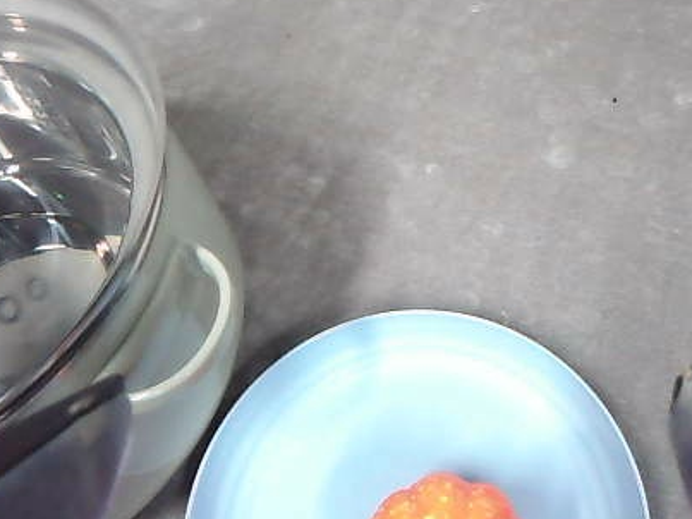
[request] Along the hand's own axes, what displacement gets it to the plate at (303, 473)?
[reply] 48mm to the left, then 163mm down, then 191mm forward.
